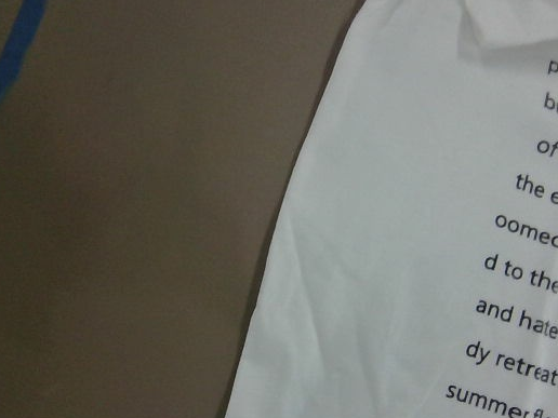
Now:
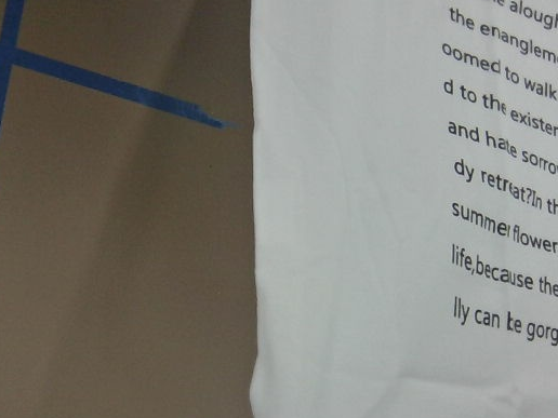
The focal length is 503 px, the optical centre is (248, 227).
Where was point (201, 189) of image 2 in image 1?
out of view
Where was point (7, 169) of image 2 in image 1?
out of view
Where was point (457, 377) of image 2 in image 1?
out of view
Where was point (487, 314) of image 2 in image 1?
out of view
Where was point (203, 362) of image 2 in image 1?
out of view
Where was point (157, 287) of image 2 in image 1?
out of view
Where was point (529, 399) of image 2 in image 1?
out of view
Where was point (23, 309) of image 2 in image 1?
out of view
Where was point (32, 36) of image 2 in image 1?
out of view
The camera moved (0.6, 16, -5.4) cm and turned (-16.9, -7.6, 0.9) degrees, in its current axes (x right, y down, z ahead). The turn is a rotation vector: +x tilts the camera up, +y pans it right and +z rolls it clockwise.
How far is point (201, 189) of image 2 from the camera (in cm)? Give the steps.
Same point in image 1: out of view, so can't triangulate
Depth by eye ~ 32.4 cm
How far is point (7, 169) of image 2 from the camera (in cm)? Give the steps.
Same point in image 1: out of view, so can't triangulate
Depth by eye ~ 31.0 cm
